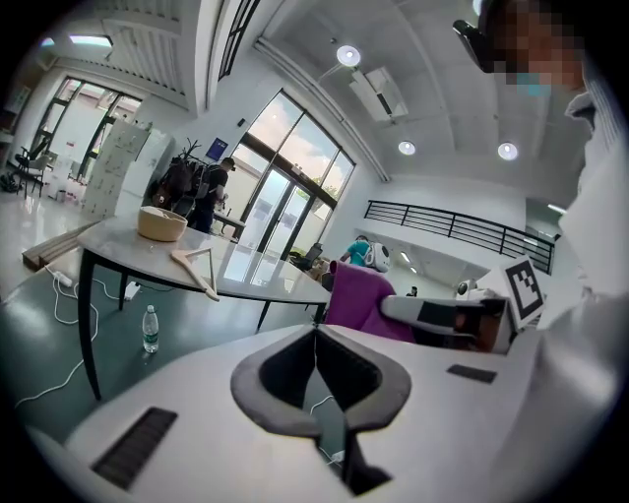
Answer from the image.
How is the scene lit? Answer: It is lit by daylight through the windows and by ceiling lights.
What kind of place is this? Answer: It is a large, bright indoor workspace with high ceilings and tall windows.
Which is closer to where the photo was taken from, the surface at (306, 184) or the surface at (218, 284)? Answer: The surface at (218, 284)
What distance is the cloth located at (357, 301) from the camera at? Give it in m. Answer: 0.15 metres
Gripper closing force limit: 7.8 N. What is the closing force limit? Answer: The gripper's closing force limit is 7.8 N.
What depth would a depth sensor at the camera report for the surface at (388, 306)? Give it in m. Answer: 0.14 metres
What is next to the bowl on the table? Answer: A wooden hanger
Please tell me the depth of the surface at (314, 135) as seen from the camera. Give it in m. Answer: 3.82 metres
